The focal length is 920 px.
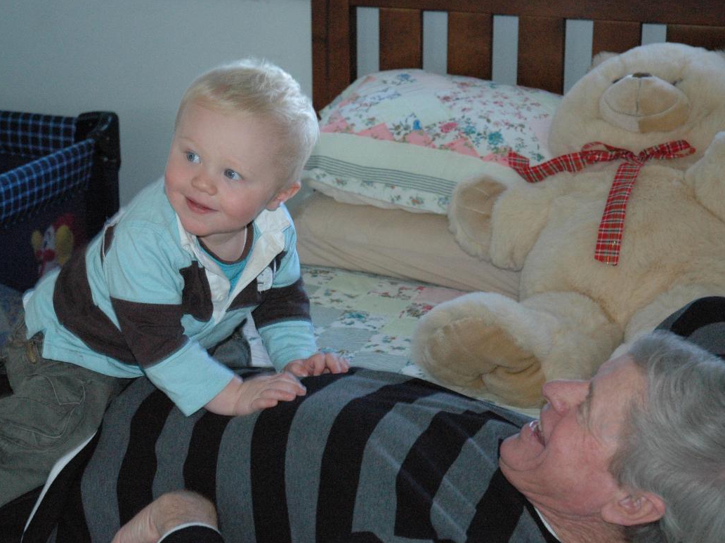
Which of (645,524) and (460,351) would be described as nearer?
(645,524)

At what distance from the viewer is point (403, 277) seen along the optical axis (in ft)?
6.98

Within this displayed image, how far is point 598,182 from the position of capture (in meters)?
1.84

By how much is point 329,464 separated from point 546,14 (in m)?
1.49

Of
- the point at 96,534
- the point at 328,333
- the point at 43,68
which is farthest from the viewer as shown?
the point at 43,68

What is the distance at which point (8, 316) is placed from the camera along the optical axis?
7.08ft

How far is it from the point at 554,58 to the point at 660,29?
0.99 ft

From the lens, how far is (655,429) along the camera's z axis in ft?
3.24

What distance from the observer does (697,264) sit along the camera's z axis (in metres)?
1.67

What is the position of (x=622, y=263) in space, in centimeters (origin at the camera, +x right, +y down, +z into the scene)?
(48, -2, 171)

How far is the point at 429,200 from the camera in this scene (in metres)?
2.07

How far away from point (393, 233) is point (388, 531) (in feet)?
3.66

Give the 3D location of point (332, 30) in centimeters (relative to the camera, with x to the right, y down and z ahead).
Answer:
(-8, -64, 245)

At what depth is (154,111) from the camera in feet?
9.84

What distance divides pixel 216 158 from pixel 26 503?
1.84 ft

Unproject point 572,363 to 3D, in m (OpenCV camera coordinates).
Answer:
(0.36, 0.16, 1.58)

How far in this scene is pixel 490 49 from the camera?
235cm

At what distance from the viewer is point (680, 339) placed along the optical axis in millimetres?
1092

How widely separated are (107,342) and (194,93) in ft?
1.29

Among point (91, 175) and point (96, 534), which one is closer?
point (96, 534)

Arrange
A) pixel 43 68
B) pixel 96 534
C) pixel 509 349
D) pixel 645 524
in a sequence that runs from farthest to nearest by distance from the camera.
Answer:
1. pixel 43 68
2. pixel 509 349
3. pixel 96 534
4. pixel 645 524

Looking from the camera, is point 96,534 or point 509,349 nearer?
point 96,534

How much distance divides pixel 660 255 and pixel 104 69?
2018mm
